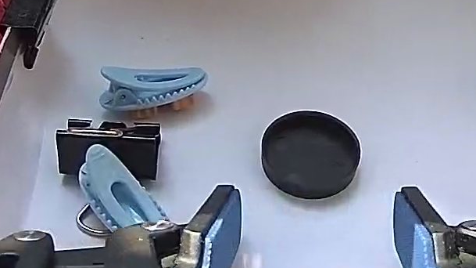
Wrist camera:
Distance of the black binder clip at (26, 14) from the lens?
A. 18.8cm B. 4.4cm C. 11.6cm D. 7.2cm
A
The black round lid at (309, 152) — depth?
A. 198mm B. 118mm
A
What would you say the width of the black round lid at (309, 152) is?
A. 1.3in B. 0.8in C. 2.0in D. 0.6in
A
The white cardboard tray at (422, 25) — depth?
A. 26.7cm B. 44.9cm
A
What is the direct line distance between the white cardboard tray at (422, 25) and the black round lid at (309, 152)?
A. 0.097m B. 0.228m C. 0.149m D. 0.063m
A
